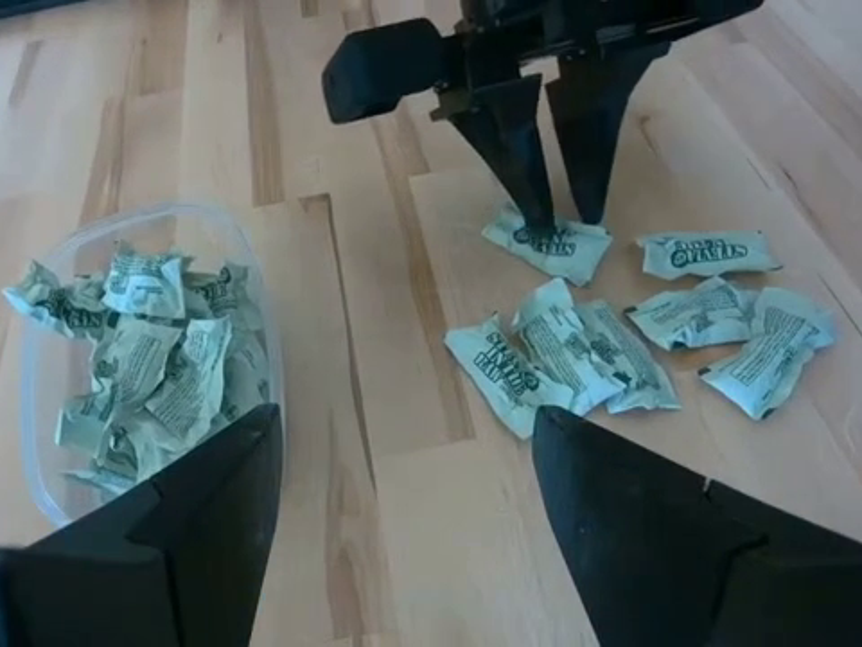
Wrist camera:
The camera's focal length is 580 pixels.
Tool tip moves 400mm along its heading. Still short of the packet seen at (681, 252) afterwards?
No

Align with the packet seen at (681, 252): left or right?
Right for the packet seen at (681, 252).

